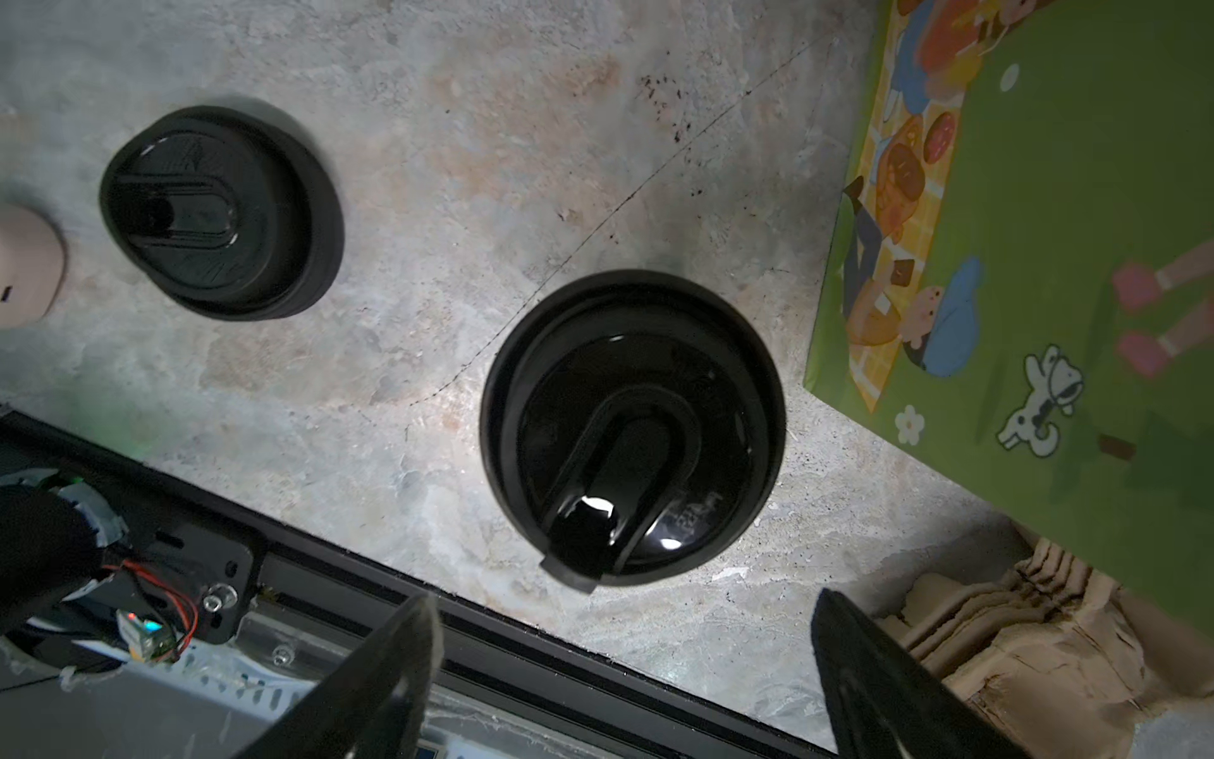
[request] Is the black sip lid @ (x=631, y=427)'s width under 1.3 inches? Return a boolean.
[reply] False
